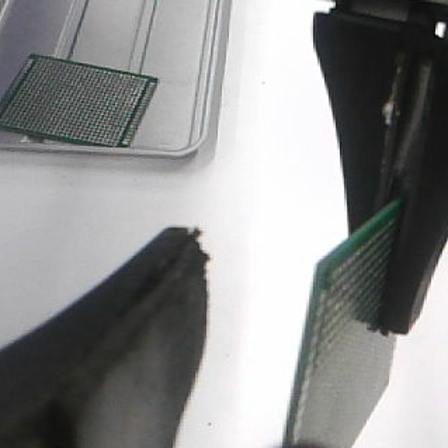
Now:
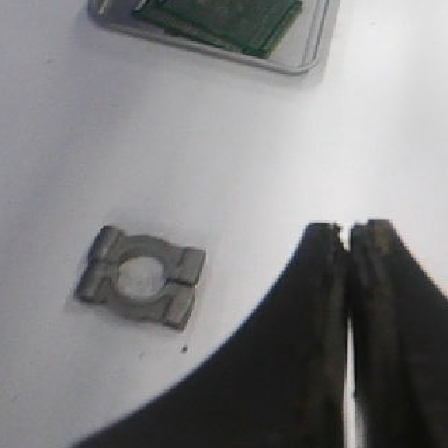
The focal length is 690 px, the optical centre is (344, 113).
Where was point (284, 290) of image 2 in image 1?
on the gripper
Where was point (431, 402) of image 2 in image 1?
on the gripper
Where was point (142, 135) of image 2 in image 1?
[12, 263]
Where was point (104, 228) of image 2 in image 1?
out of view
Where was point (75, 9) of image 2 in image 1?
out of view
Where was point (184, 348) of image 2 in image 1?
out of view
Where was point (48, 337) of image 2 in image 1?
out of view
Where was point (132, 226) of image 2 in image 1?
hidden
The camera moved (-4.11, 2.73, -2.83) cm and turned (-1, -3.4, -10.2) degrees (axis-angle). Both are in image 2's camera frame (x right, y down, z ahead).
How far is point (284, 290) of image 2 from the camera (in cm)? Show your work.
Same point in image 1: it moves with the camera, so can't triangulate
Depth ~ 8.9 cm
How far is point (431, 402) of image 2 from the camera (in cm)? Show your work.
Same point in image 1: it moves with the camera, so can't triangulate
Depth ~ 6.2 cm
